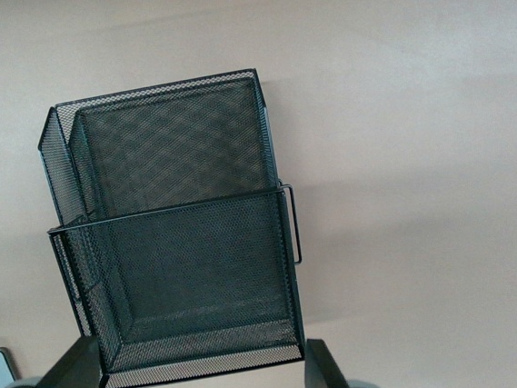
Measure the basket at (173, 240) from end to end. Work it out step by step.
True size ≈ 36.0 cm
Edge pixels: (148, 88), (200, 376)
Apparent size = √((200 - 148)² + (376 - 88)²) = 293 px
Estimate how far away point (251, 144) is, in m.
0.494
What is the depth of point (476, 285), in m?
0.546
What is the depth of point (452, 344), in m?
0.569
